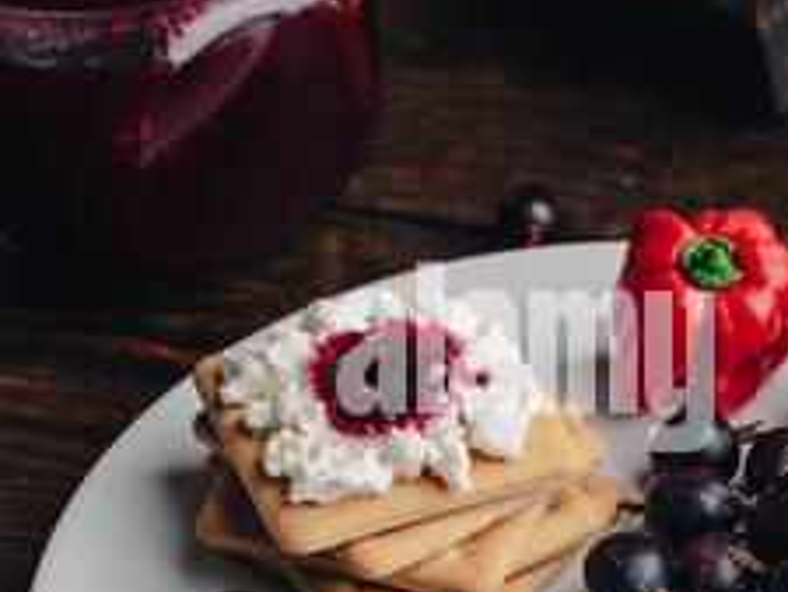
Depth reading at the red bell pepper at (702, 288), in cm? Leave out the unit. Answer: 54.9
